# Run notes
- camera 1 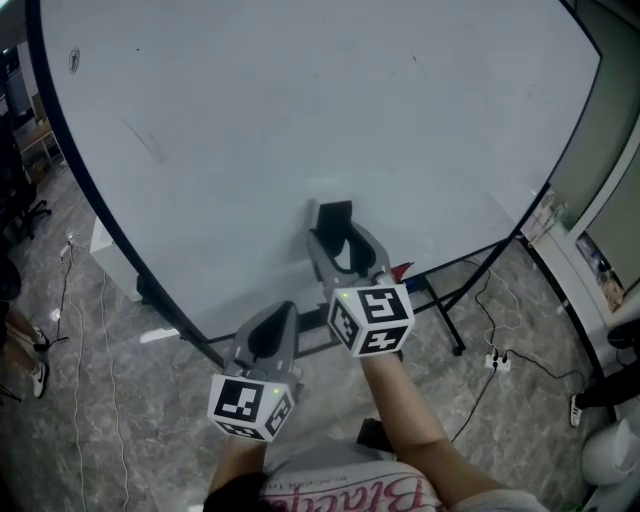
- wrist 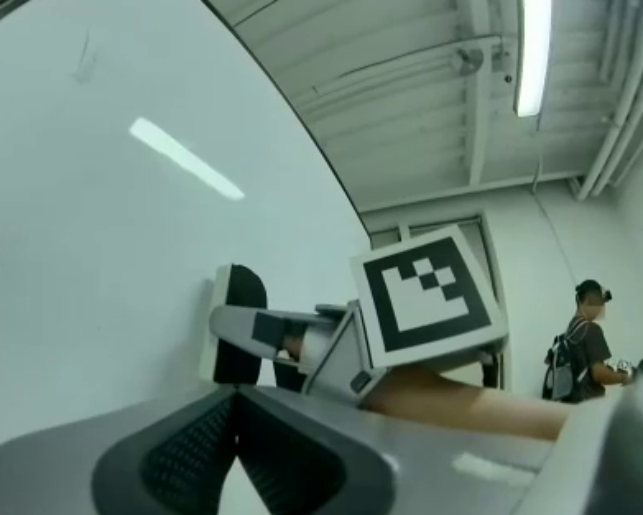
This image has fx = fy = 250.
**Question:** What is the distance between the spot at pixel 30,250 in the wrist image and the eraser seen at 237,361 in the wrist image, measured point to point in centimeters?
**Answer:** 16.5

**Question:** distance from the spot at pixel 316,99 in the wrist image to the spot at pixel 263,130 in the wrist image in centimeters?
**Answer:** 144.1

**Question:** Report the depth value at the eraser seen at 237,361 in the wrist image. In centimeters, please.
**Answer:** 18.0

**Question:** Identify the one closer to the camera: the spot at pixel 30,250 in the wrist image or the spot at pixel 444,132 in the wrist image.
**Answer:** spot at pixel 30,250 in the wrist image

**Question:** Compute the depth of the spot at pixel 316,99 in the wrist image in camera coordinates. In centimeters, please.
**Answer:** 151.1

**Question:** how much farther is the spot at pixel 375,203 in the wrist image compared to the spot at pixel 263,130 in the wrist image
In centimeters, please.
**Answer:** 196.3

